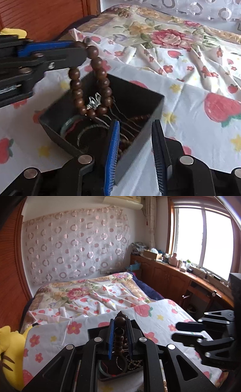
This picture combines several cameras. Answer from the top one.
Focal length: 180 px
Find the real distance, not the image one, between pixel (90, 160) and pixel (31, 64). Approximately 0.080 m
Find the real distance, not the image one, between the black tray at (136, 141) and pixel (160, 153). Approximately 0.118 m
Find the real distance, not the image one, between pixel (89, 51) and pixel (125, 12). Approximately 1.176 m
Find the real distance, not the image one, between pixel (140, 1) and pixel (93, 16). Approximately 0.976 m
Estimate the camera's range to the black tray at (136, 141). Approximately 0.204 m
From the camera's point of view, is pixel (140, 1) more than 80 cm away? Yes
